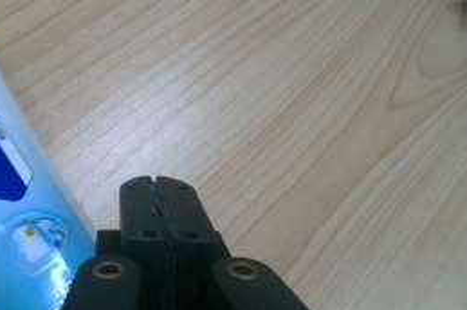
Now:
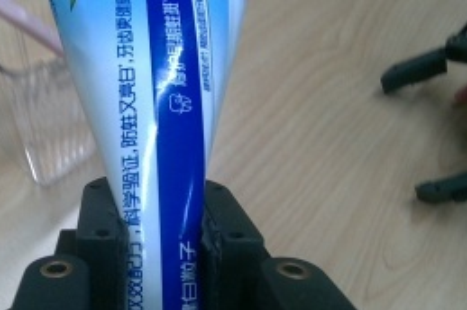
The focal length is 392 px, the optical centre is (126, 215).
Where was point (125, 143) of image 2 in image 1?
moved
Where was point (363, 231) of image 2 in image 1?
[391, 27]
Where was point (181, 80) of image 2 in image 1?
moved
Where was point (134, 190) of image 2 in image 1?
moved
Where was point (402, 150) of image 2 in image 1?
out of view
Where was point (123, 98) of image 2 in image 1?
moved
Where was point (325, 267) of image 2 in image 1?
[335, 60]
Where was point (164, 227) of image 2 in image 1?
moved
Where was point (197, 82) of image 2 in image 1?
moved
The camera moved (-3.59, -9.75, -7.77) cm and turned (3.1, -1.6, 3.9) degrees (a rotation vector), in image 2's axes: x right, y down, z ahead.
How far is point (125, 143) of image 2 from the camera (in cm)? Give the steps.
Same point in image 1: it moved, so can't triangulate
Depth ≈ 9.0 cm
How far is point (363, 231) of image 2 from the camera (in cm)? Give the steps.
Same point in image 1: (391, 27)
Lens distortion: small
With the camera's turn undone = (391, 27) rotated by (-3.1, 1.6, -3.9) degrees = (387, 32)
Shift in y = 32 - 231 = -199 px
Pixels from centre = 32 - 215 = -183 px
Depth = (focal length * move down - pixels from centre * move ahead) / shift = (392 * (-9.75) - (-183) * (-7.77)) / (-199) = (-3822 - 1421.91) / (-199) = -5243.91 / (-199) = 26.4 cm
